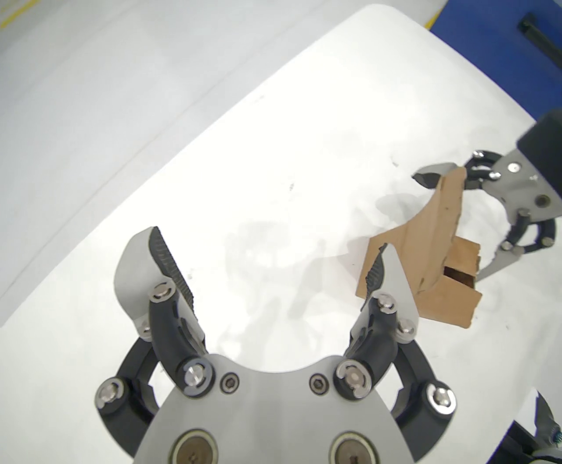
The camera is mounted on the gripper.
Of the spot at [149, 293] and the spot at [110, 281], which has the smaller depth? Answer in JSON.
Answer: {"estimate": "spot at [149, 293]"}
Of the spot at [412, 103] and the spot at [66, 274], which has the smaller depth? Answer in JSON.
Answer: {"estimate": "spot at [66, 274]"}
Of the spot at [362, 33] and the spot at [326, 266], which has the smaller depth? Answer in JSON.
Answer: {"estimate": "spot at [326, 266]"}
How far does the spot at [309, 17] sit from the spot at [66, 274] in cm? Answer in JSON.
Answer: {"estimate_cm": 186.5}
How far back from the lens is the spot at [309, 17] in cm? Answer in JSON.
Answer: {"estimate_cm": 127.6}
